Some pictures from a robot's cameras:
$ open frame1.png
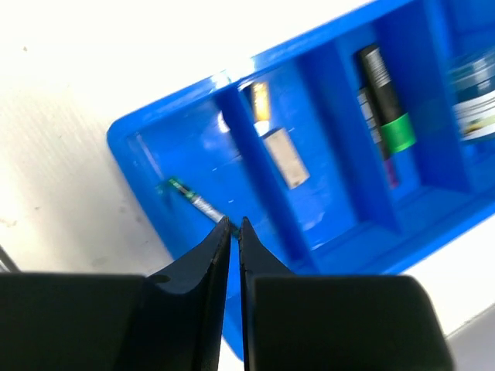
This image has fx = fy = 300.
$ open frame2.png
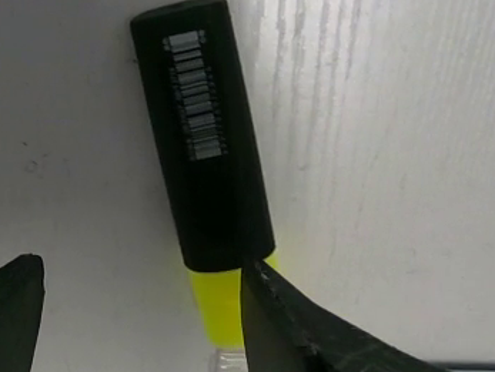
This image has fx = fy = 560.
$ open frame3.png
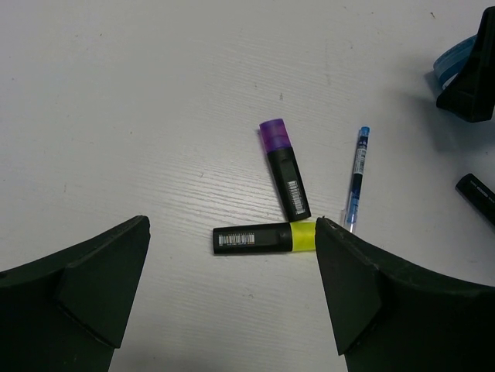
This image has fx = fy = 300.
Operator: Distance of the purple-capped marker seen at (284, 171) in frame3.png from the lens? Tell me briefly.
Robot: It's roughly 297 mm from the lens.
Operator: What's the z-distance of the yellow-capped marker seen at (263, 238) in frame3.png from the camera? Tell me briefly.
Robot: Close to 277 mm.
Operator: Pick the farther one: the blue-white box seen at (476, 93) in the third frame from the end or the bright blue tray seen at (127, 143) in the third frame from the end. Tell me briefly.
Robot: That's the blue-white box.
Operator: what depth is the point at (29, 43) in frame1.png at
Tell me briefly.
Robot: I'd say 224 mm.
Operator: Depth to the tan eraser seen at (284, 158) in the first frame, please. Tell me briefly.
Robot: 273 mm, roughly.
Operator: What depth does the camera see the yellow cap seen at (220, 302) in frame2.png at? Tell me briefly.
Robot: 170 mm, roughly.
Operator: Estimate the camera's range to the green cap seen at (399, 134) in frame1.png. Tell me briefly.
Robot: 291 mm or so.
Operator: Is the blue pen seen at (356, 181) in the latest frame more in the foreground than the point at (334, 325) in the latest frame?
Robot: no
